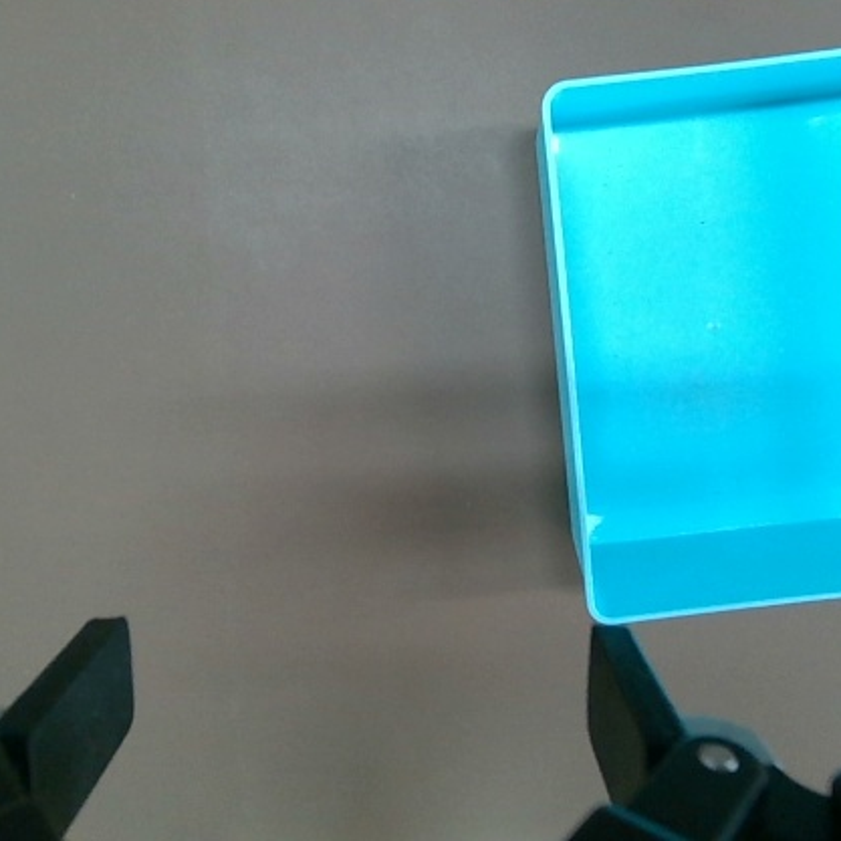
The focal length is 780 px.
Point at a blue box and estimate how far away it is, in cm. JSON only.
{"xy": [765, 224], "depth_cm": 53.3}
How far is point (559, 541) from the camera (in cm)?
56.6
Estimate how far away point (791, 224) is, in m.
0.533
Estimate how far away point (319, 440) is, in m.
0.558
